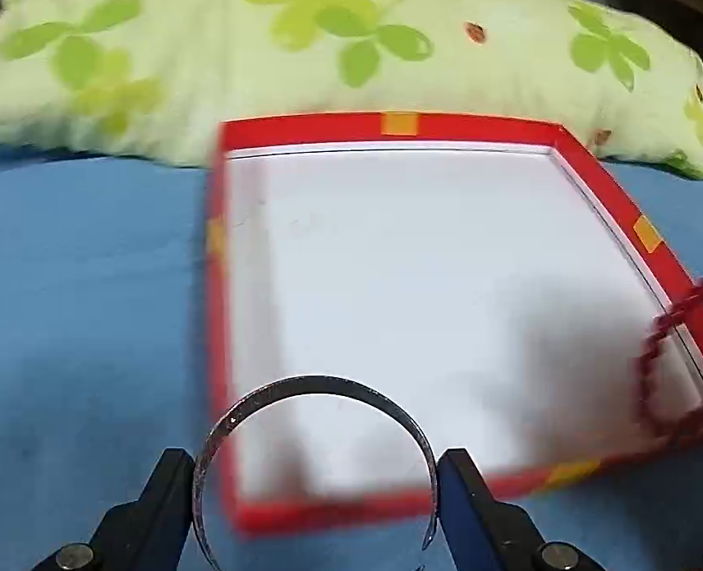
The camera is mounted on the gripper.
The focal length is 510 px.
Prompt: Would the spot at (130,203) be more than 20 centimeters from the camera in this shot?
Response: yes

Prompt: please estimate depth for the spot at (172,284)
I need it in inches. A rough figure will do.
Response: Approximately 10 inches.

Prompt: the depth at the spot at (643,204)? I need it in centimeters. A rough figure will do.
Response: The spot at (643,204) sits about 38 centimeters away.

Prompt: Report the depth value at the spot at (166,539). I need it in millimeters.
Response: I'd estimate 83 millimeters.

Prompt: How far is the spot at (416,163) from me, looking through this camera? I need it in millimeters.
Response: Estimated at 348 millimeters.

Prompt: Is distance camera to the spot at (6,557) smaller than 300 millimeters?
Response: yes

